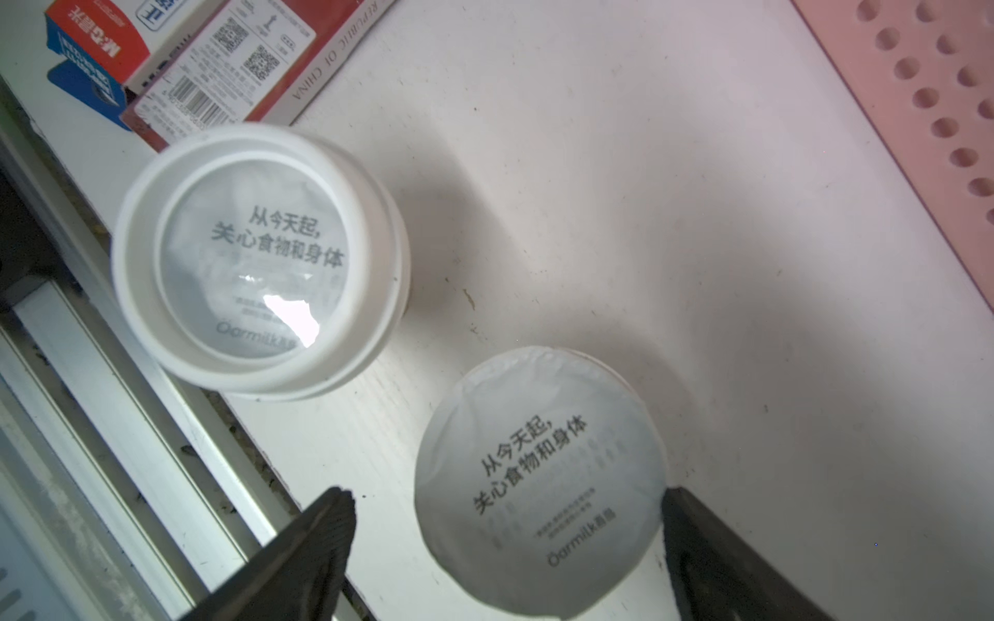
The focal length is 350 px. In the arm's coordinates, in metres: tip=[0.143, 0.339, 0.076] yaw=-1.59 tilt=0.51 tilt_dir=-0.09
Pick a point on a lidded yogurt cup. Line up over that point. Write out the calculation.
Lidded yogurt cup: pixel (257, 257)
Spot straight below the gripper: (495, 431)
Error right in the picture ≈ -0.070 m
Error up in the picture ≈ 0.065 m
Picture right, in the arm's axes = (cos(yaw), sin(yaw)) = (cos(-1.59), sin(-1.59)) = (-0.019, -1.000)
Picture up, in the arm's axes = (-sin(yaw), cos(yaw)) = (1.000, -0.019)
Move = error right × picture right + error up × picture up = -0.070 × (-0.019, -1.000) + 0.065 × (1.000, -0.019) = (0.066, 0.069) m
Target = tip + move = (0.143, 0.339) + (0.066, 0.069) = (0.209, 0.408) m
Distance to move = √(0.066² + 0.069²) = 0.095 m
Lined up before moving (within 0.02 m)? 0.095 ≥ 0.02, so no
